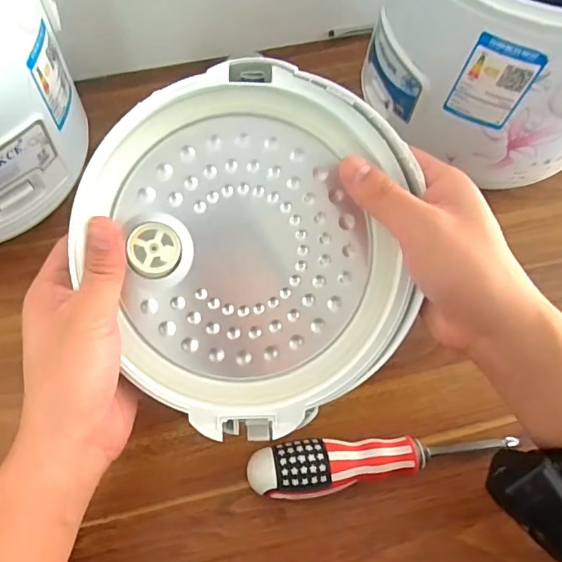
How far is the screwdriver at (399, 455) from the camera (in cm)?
33.8
